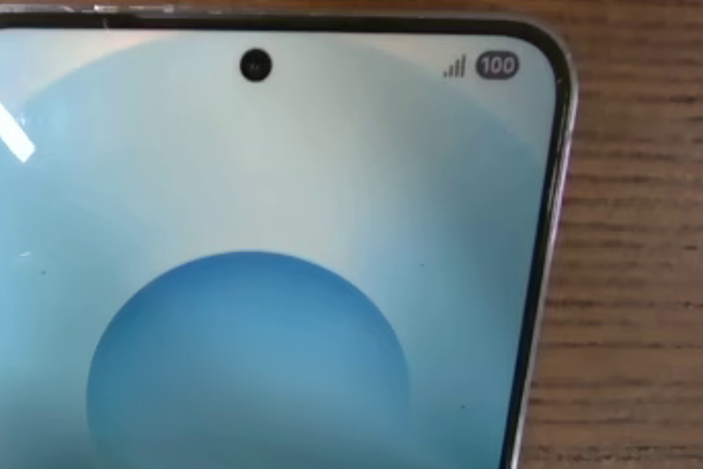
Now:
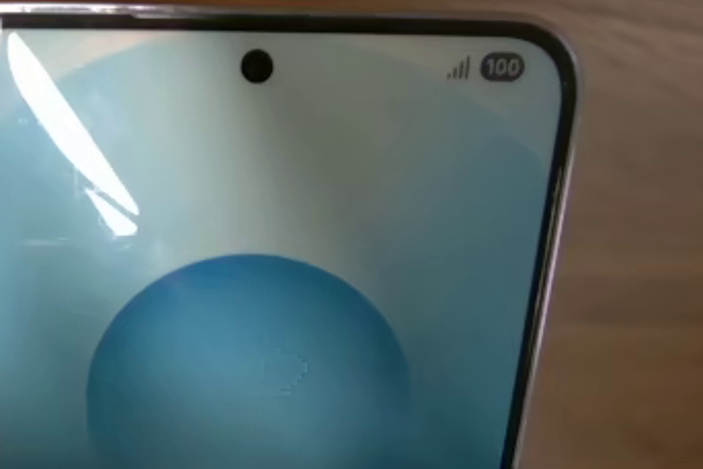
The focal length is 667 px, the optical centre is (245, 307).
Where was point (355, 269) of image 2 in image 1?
moved
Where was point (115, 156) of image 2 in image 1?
moved
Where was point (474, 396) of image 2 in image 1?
moved
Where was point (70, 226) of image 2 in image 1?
moved
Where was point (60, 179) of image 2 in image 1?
moved
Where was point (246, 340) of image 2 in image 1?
moved
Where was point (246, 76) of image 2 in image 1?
moved
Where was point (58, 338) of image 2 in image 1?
moved
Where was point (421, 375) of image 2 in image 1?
moved
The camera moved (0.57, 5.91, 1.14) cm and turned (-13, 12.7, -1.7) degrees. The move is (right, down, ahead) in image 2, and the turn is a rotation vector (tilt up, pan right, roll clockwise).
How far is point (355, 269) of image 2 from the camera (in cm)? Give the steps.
Same point in image 1: it moved, so can't triangulate
Estimated depth ≈ 7.5 cm
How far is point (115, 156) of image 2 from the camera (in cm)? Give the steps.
Same point in image 1: it moved, so can't triangulate
Estimated depth ≈ 7.0 cm
